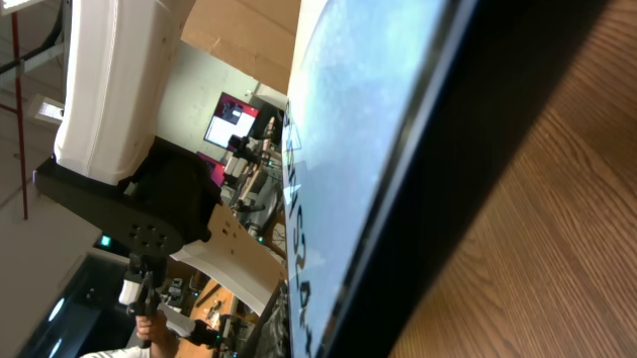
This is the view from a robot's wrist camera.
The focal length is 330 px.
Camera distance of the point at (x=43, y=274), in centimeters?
362 cm, roughly.
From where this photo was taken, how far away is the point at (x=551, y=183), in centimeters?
About 36 cm.
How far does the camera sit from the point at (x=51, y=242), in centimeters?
Roughly 377 cm from the viewpoint.
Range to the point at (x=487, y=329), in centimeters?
It's about 36 cm away.
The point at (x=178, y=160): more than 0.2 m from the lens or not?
Yes.
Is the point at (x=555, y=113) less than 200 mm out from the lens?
No.
